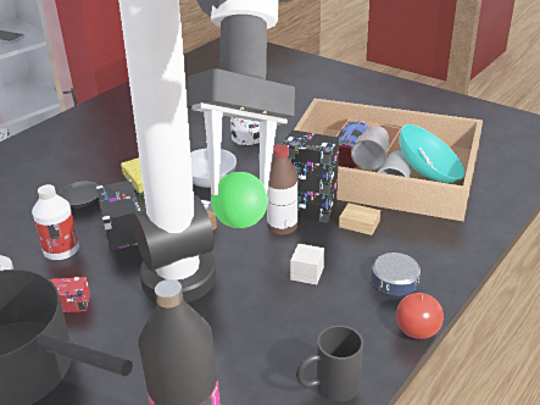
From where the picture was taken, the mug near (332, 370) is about 99 cm away.
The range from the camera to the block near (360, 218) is 135 cm.
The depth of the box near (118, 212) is 130 cm.
